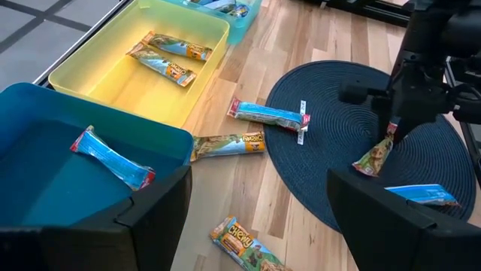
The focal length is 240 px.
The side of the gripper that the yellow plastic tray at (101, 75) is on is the left.
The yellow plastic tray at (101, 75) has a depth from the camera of 42.3 cm.
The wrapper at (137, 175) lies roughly 26.4 cm from the fingertips.
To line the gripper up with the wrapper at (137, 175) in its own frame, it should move 15.0 cm to the left and 10.4 cm down.
